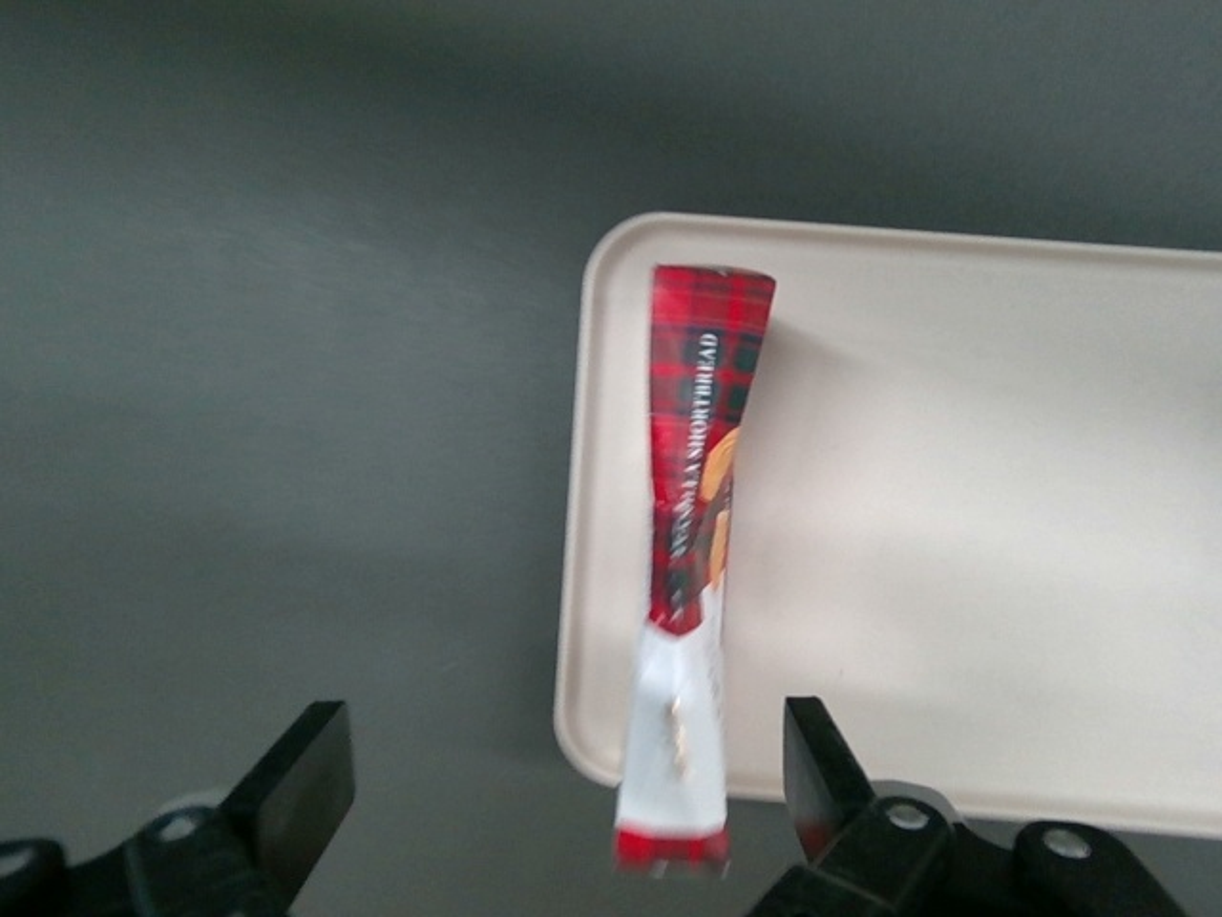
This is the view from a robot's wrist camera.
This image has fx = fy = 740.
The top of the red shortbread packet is 108 mm above the tabletop.
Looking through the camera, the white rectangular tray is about 341 mm away.
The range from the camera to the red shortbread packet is 239 mm.
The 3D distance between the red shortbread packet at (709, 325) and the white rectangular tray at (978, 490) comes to 180 mm.
